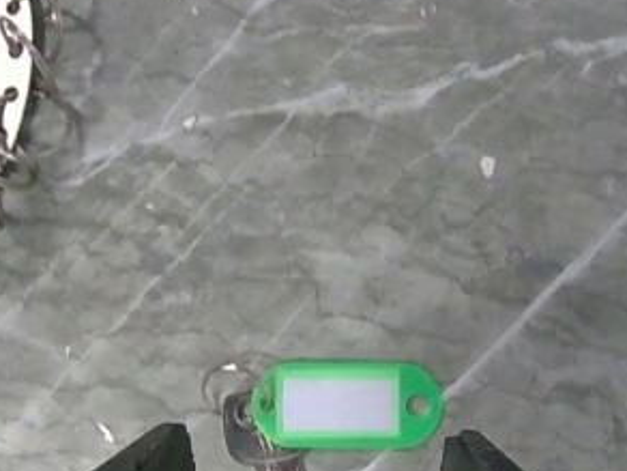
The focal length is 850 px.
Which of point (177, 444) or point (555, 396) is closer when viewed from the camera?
point (177, 444)

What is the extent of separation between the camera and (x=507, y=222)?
8.47 inches

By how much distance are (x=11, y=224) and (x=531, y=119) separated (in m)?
0.141

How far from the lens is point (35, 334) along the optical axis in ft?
0.758

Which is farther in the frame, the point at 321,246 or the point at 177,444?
the point at 321,246

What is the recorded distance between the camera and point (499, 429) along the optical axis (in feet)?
0.689

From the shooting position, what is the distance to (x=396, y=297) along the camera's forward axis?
0.713 ft

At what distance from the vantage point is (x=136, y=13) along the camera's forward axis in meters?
0.235

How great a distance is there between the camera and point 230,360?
0.222m

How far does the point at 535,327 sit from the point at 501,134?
0.164ft

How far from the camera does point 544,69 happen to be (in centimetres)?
21.8

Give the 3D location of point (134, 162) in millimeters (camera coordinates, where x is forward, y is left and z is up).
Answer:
(231, 48, 19)

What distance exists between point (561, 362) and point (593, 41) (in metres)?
0.081

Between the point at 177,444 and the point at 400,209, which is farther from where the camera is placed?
the point at 400,209

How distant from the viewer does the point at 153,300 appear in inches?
8.94

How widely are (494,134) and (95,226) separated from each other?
10.8cm

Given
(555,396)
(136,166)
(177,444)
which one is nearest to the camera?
(177,444)

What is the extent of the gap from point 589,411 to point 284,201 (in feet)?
0.312

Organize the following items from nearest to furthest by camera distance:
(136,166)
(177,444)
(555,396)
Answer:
(177,444) < (555,396) < (136,166)

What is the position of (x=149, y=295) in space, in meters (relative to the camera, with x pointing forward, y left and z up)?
(0.227, 0.044, -0.016)

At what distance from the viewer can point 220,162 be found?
0.228 metres

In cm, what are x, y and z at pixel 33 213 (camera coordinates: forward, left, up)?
(23.4, 7.6, 0.5)
